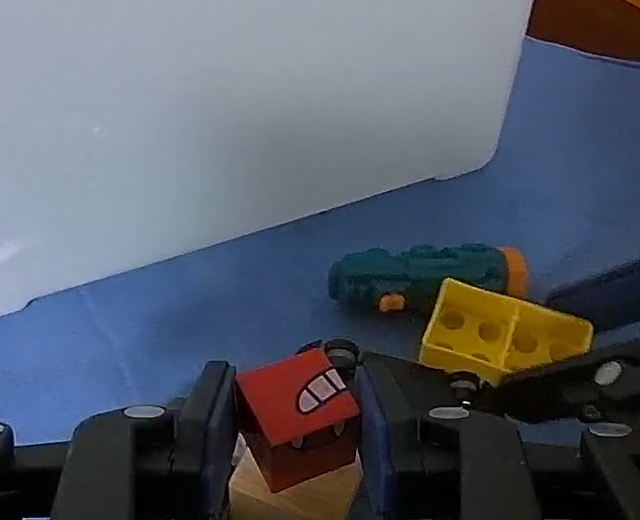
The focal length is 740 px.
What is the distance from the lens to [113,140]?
211mm

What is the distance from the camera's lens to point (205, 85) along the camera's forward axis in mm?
212

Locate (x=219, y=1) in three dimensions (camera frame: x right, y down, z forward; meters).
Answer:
(-0.028, -0.071, 0.193)

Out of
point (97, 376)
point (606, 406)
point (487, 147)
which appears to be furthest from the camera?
point (487, 147)

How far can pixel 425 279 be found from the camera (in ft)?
0.781

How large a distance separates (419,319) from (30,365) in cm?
13.1

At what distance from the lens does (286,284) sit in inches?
10.11

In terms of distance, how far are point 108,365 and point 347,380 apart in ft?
0.362

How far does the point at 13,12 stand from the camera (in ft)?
0.546

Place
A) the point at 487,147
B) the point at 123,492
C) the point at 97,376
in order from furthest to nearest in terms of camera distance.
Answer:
1. the point at 487,147
2. the point at 97,376
3. the point at 123,492

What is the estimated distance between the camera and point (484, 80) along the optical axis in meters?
0.268

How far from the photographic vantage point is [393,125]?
0.263 metres

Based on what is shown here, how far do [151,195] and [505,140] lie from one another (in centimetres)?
16.9

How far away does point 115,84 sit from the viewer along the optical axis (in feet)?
0.648

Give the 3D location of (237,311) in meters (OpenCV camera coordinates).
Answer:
(-0.028, 0.018, 0.247)

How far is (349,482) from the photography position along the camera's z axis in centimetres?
17.7

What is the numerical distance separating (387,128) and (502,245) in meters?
0.059

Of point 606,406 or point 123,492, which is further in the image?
point 606,406

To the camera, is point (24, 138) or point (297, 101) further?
point (297, 101)

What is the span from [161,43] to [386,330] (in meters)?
0.117

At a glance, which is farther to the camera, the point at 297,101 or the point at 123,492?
the point at 297,101

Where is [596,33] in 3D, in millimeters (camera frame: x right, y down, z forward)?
(172, -137, 416)

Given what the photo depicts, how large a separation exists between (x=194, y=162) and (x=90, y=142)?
0.121 ft
